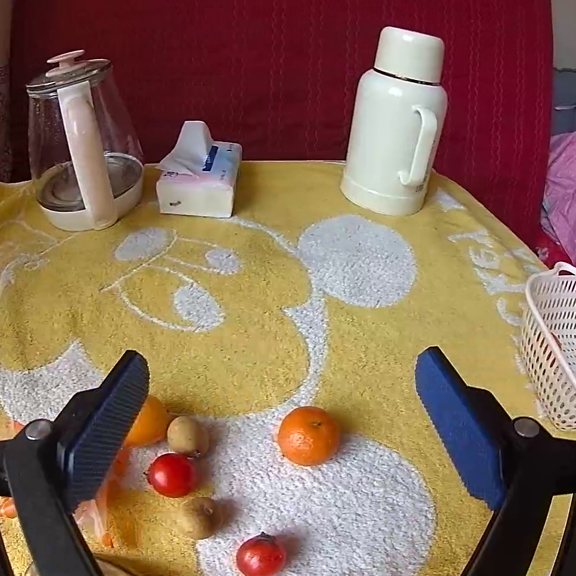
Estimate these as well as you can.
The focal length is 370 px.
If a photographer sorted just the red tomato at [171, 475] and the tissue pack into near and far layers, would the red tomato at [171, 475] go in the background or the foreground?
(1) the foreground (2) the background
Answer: (1) the foreground
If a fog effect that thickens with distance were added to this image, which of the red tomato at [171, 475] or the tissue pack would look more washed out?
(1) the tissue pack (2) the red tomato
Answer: (1) the tissue pack
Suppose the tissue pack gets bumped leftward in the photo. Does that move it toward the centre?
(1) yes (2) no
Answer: (2) no
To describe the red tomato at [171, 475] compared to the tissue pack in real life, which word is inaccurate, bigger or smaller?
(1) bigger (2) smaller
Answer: (1) bigger
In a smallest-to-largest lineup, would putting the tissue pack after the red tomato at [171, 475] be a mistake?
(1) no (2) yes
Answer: (1) no
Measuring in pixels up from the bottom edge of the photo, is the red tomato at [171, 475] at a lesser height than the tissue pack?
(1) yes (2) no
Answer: (1) yes
